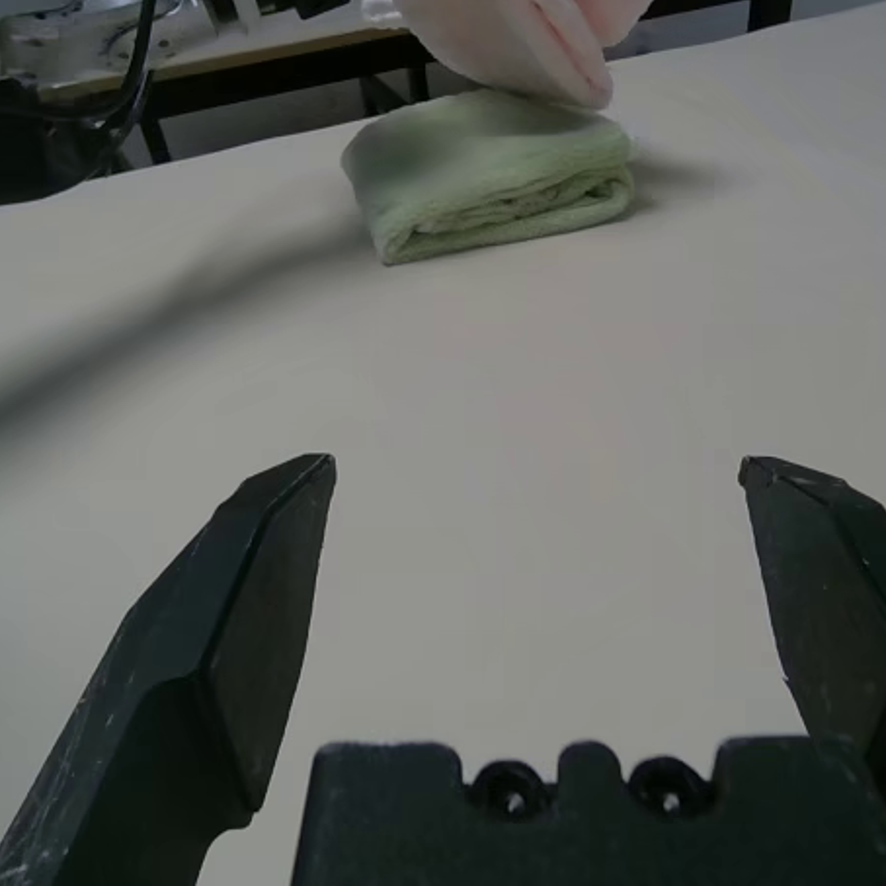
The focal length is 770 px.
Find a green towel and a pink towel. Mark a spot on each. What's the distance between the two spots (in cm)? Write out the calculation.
Green towel: at (475, 168), depth ≈ 46.0 cm
Pink towel: at (514, 18), depth ≈ 43.0 cm
Offset in the image plane ≈ 7.8 cm
Depth offset = 46.0 − 43.0 = 3.0 cm
Total distance = √(offset in the image plane² + depth offset²) = √(7.8² + 3.0²) = 8.4 cm
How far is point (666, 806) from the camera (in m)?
0.06
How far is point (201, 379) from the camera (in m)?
0.38
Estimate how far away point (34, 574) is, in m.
0.29
